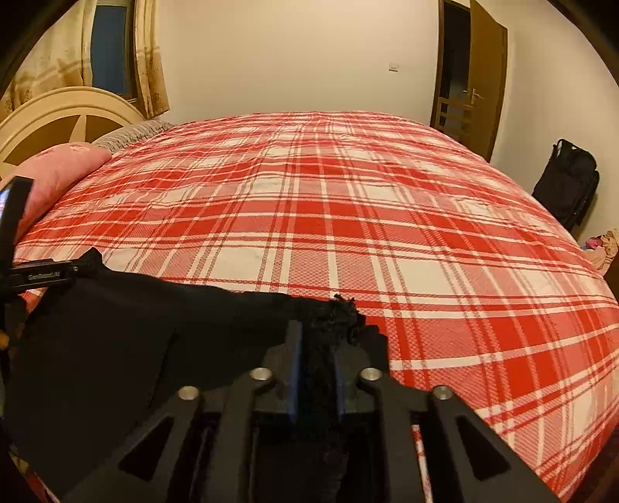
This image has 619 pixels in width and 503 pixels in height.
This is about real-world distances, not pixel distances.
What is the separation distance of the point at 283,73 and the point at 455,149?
1.640 m

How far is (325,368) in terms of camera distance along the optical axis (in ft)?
0.359

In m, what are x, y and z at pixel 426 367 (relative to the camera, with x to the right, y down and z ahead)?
(0.075, 0.068, 0.126)

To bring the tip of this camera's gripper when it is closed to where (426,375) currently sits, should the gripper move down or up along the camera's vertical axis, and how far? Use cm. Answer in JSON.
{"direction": "down", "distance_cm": 3.5}

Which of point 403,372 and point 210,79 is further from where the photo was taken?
point 210,79

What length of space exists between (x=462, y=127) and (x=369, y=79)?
100.4 centimetres

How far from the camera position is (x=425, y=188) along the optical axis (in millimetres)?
325

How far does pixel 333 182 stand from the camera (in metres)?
0.318

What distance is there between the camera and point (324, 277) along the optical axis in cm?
18.3

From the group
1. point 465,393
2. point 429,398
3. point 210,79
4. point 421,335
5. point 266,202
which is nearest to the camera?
point 429,398

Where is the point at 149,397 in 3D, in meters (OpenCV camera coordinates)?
(-0.098, 0.082, 0.099)

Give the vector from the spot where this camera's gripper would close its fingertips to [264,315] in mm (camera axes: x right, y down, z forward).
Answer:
(-30, -2, 19)

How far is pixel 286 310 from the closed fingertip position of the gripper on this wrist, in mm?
26

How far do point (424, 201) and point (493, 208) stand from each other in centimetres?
14.3

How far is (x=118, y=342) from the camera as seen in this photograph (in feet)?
0.408

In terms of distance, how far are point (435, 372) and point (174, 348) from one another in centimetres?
17.2

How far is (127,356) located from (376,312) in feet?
0.604

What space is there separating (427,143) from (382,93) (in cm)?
162.1

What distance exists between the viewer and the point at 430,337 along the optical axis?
0.143m

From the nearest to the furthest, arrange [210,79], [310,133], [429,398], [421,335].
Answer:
[429,398] < [421,335] < [310,133] < [210,79]

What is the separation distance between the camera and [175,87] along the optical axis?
1295 millimetres

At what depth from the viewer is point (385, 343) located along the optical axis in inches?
5.24

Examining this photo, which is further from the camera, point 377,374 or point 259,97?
point 259,97

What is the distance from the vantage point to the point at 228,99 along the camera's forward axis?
1.498 m

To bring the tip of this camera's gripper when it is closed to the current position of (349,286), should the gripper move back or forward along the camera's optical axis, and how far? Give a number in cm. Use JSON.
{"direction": "forward", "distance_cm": 4.8}

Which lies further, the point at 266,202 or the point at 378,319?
the point at 266,202

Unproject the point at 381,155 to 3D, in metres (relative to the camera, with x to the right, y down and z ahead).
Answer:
(0.145, -0.217, 0.423)
